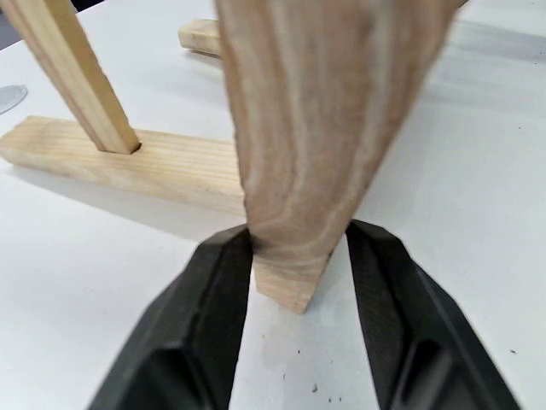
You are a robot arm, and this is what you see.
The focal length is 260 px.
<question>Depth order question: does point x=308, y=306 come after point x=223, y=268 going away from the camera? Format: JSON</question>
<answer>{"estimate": true}</answer>
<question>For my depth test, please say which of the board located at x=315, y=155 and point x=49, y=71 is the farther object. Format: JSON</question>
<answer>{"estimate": "point x=49, y=71"}</answer>
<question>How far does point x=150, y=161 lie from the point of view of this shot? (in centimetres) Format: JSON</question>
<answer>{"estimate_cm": 16.4}</answer>
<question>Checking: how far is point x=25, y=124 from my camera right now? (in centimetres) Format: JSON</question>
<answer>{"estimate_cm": 20.2}</answer>
